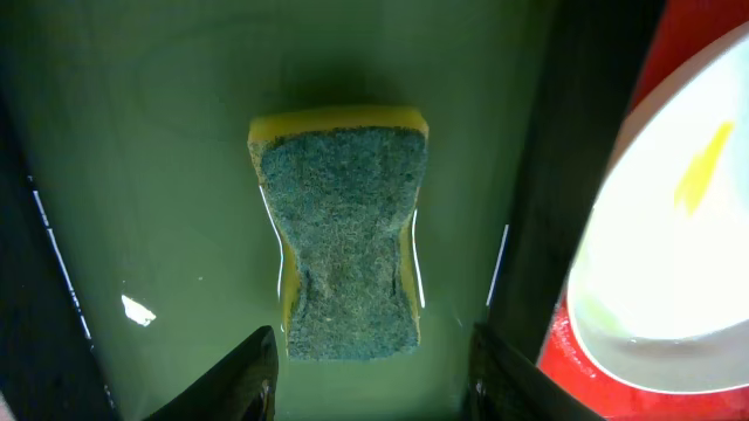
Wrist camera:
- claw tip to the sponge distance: 2.1 in.
